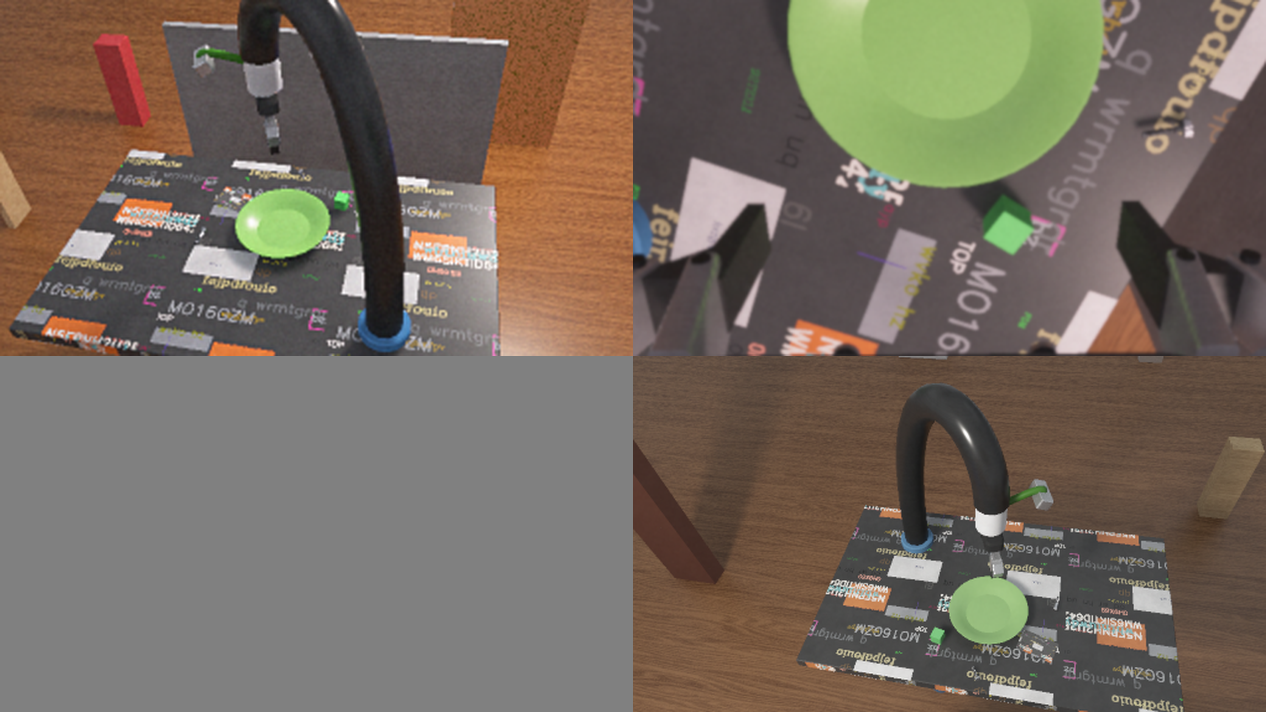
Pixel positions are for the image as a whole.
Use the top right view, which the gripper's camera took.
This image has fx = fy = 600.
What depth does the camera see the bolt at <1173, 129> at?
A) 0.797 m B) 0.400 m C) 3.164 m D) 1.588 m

B

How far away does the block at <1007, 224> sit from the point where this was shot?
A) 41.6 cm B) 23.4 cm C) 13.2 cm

A

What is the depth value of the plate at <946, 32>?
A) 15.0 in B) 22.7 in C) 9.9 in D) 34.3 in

A

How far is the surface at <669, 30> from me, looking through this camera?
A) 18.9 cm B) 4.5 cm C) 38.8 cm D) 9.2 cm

C

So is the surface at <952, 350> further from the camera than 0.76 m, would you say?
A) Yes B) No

B

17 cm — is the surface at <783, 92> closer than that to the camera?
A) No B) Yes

A

